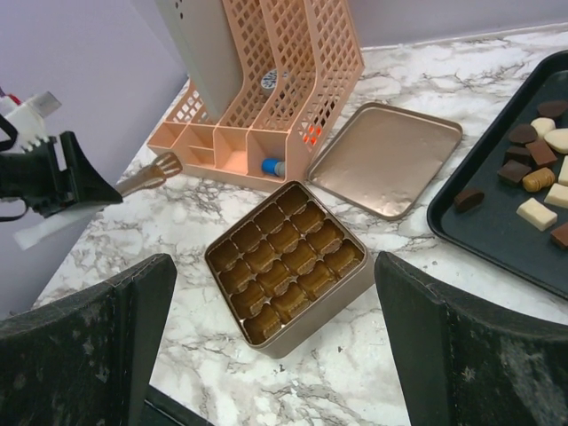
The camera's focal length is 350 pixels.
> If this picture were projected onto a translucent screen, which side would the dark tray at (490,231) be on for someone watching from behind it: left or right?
left
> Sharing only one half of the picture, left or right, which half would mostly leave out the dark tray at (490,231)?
left
